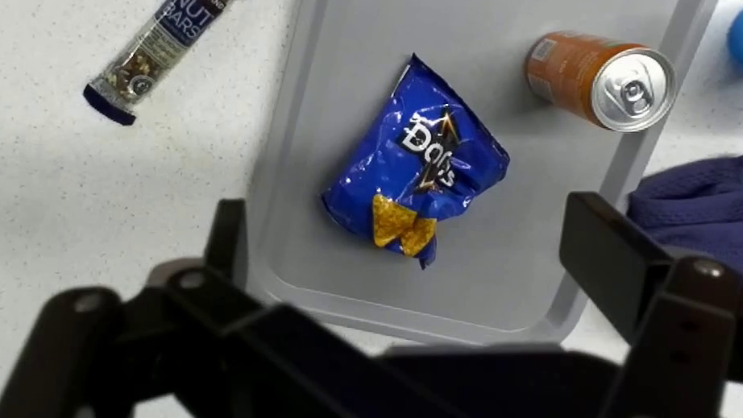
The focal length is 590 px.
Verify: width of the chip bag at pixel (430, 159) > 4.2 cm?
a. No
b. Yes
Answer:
b.
